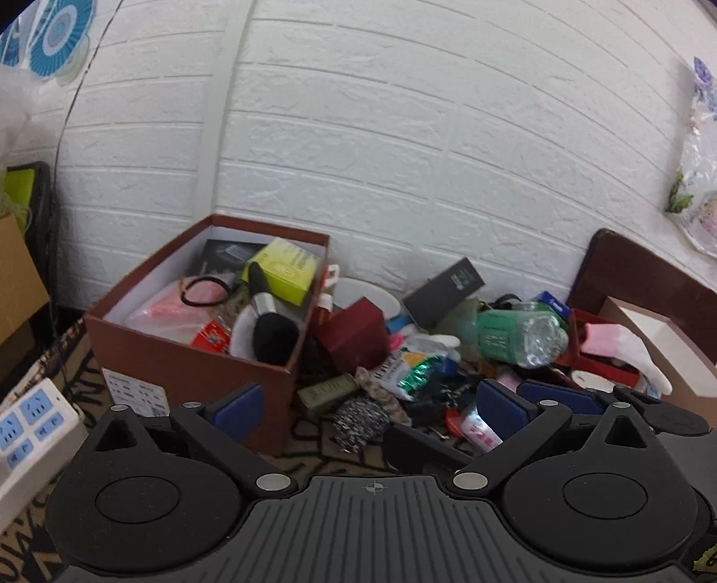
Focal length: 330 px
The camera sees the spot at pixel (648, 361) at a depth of 13 inches.
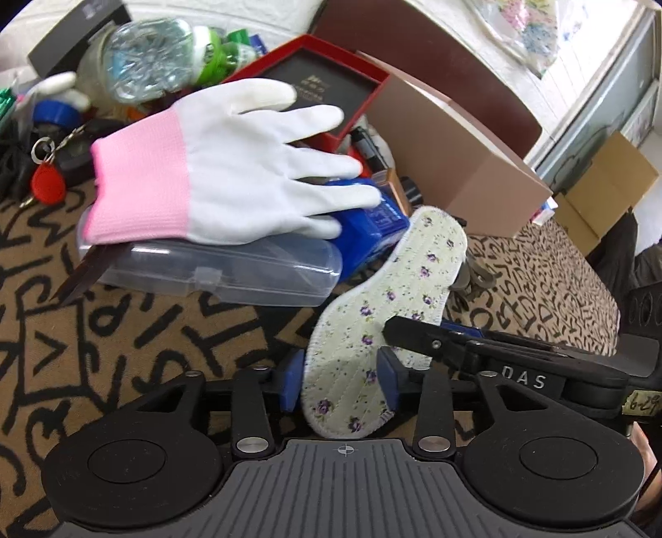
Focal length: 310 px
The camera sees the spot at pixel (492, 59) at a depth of 21 inches.
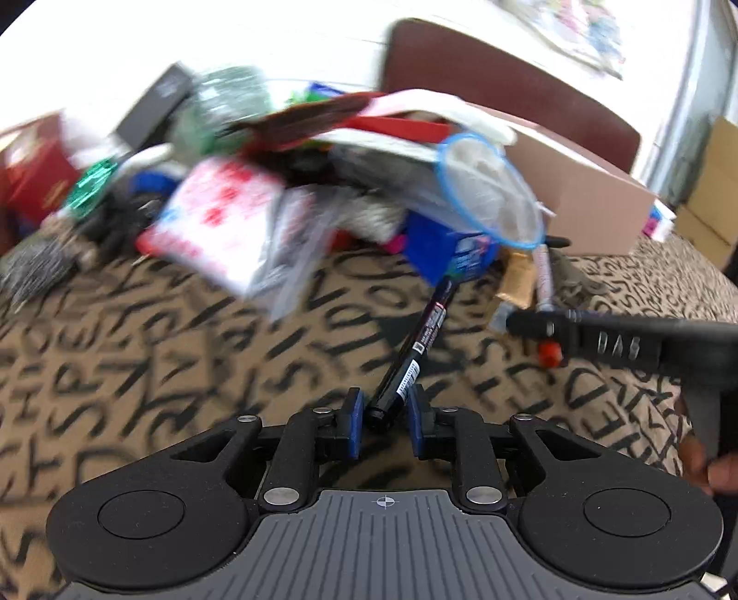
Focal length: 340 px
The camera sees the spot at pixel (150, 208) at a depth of 9 inches.
